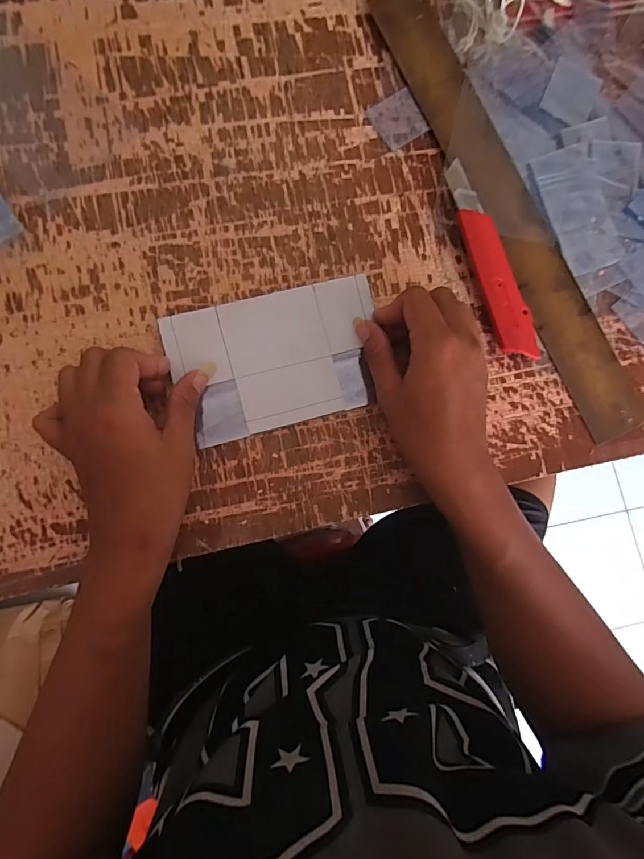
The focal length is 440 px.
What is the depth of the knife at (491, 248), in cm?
36.6
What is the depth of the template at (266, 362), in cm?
35.3
